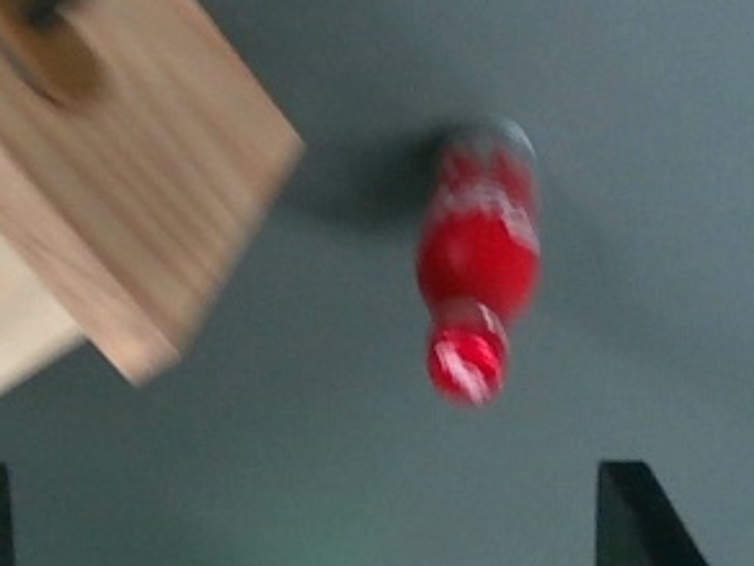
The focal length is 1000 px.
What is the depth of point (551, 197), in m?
0.530
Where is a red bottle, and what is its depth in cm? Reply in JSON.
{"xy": [478, 254], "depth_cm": 40.3}
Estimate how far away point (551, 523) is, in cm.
61.1
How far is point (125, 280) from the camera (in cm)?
21.7
